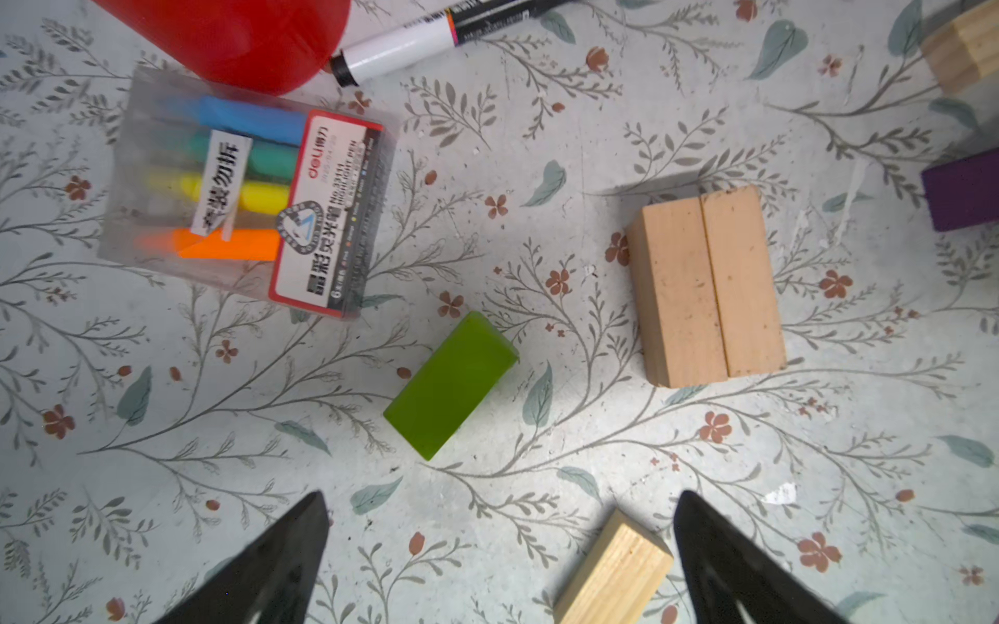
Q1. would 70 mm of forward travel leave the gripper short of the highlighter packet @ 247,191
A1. yes

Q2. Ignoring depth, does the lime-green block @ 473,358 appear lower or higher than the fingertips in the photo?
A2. higher

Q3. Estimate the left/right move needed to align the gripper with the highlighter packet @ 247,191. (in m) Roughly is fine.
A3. 0.13 m to the left

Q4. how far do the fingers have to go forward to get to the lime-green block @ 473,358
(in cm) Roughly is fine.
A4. approximately 7 cm

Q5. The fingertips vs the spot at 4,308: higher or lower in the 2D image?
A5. lower

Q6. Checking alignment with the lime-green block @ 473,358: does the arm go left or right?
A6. left

